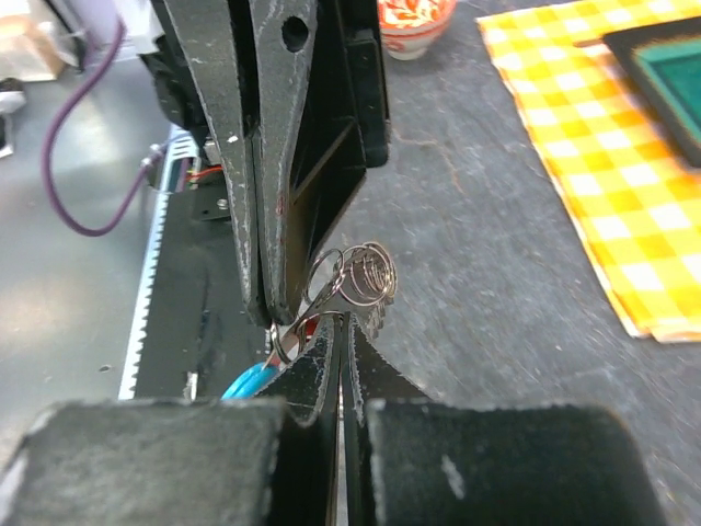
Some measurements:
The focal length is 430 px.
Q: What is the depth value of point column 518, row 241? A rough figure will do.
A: 38 centimetres.
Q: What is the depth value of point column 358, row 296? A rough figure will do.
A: 15 centimetres.
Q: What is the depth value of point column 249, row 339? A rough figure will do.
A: 36 centimetres.
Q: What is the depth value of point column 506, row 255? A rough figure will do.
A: 37 centimetres.
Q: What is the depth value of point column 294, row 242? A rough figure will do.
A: 13 centimetres.
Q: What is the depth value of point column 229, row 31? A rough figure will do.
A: 12 centimetres.
